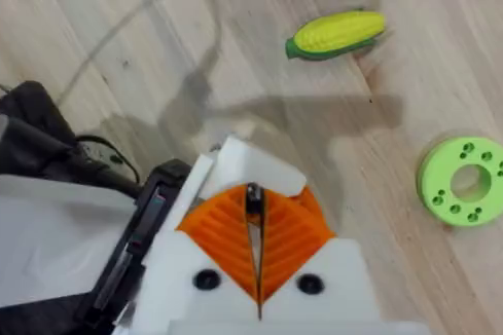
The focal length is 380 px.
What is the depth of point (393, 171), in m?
0.387
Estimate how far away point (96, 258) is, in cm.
19.5
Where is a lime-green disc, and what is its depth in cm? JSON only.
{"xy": [468, 207], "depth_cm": 36.8}
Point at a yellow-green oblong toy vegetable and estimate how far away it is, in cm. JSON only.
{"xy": [340, 32], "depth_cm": 34.0}
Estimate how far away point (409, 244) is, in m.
0.398
